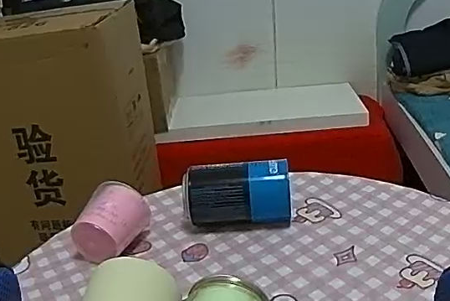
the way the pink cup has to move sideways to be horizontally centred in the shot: right.
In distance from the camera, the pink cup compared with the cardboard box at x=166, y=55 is closer.
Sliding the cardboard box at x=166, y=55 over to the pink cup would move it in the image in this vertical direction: down.
